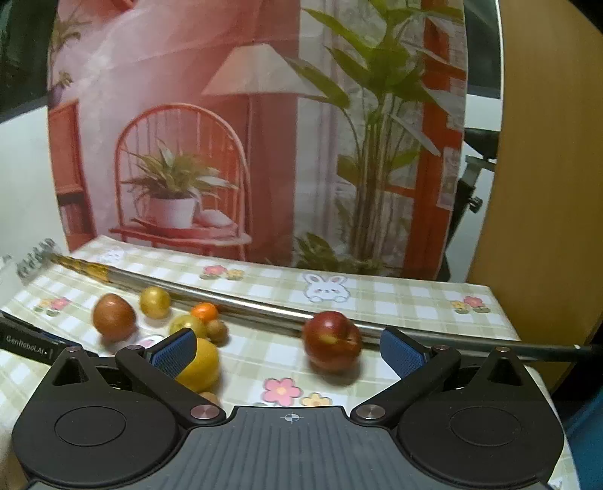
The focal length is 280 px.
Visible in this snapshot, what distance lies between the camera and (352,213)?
0.642 m

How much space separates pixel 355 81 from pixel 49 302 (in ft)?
2.451

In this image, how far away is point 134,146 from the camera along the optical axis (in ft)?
2.046

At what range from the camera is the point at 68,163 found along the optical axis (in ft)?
2.151

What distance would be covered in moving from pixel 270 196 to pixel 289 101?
0.747ft

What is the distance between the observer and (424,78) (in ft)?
1.516

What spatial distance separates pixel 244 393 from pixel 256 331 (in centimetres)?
10.0

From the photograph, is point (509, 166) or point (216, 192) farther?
point (216, 192)

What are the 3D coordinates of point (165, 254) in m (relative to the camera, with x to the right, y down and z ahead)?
(-0.261, -0.022, 0.553)

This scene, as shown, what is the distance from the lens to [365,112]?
52.6 cm

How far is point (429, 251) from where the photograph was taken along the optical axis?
2.106ft

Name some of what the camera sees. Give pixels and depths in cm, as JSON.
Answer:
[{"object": "red apple", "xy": [332, 345], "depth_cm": 27.3}]

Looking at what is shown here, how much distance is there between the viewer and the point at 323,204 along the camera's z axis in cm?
64.5

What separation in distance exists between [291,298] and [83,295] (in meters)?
0.368

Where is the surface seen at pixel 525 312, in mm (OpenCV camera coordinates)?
(409, 82, 357)

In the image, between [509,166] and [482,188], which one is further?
[482,188]

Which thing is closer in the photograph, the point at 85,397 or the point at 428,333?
the point at 85,397

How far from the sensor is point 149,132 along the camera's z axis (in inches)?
23.73
